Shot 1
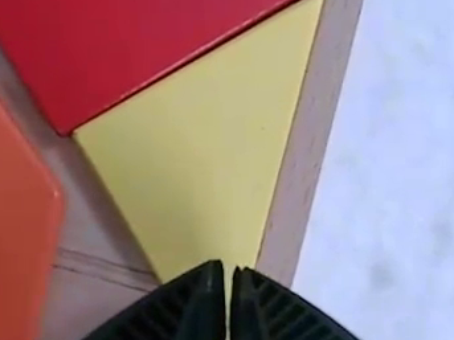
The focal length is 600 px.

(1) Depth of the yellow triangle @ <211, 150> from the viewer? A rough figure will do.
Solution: about 137 millimeters
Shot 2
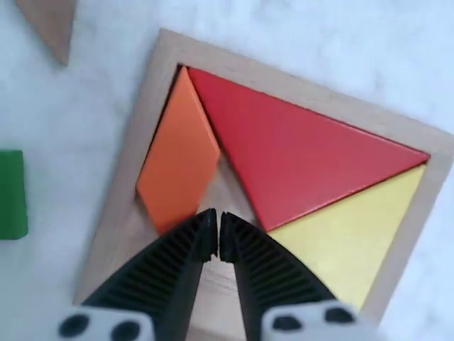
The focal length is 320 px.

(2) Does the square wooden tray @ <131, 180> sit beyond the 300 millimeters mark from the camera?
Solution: no
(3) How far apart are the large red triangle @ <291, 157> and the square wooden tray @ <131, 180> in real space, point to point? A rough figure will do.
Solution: about 62 millimeters
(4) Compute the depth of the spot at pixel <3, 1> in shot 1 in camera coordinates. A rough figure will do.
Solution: about 134 millimeters
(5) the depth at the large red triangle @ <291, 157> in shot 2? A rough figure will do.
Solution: about 119 millimeters
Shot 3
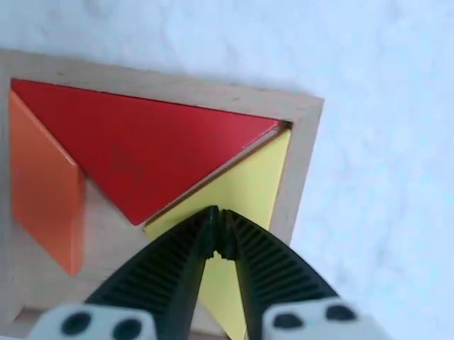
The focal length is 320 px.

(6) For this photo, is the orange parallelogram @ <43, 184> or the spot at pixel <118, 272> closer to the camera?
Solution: the spot at pixel <118, 272>
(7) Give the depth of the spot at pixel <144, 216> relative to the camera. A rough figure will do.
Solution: about 120 millimeters
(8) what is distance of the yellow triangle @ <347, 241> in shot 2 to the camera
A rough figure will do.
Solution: about 124 millimeters
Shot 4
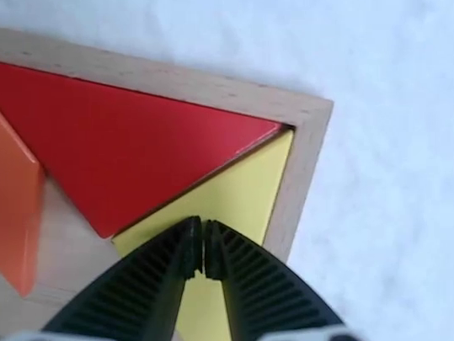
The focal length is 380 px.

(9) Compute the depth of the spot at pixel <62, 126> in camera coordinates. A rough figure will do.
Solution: about 111 millimeters
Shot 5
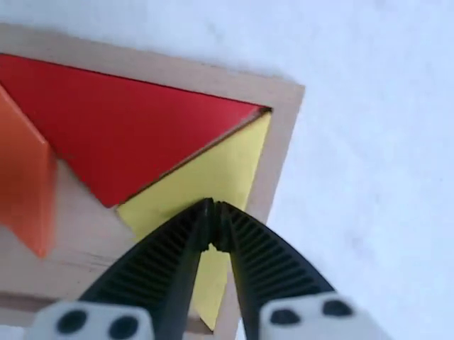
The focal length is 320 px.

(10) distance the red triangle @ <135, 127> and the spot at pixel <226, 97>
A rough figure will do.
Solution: about 33 millimeters
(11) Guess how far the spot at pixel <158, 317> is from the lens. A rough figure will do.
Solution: about 76 millimeters
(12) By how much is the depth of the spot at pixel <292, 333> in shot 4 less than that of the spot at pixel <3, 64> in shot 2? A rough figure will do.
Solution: 43 millimeters
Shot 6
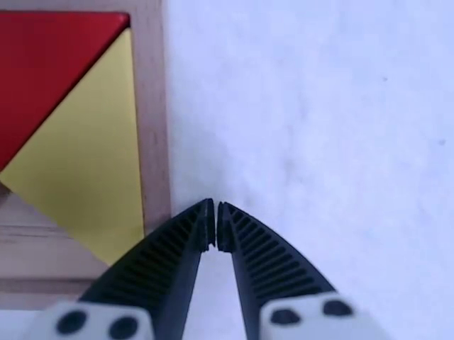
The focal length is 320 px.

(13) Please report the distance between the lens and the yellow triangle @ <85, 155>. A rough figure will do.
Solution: about 105 millimeters
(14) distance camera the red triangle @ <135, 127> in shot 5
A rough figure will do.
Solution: about 111 millimeters
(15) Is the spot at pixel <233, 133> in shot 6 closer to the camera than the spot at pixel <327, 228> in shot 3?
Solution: yes
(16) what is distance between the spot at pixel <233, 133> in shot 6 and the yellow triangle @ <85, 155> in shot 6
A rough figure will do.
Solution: about 49 millimeters
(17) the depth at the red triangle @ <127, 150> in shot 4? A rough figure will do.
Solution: about 113 millimeters
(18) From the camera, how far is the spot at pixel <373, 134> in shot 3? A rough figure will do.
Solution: about 120 millimeters
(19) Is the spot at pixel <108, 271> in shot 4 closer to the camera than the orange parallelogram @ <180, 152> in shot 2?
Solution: yes
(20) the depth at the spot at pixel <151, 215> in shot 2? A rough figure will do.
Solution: about 123 millimeters
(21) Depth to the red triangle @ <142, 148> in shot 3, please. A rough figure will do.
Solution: about 113 millimeters
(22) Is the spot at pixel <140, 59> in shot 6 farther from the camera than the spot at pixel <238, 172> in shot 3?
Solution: no
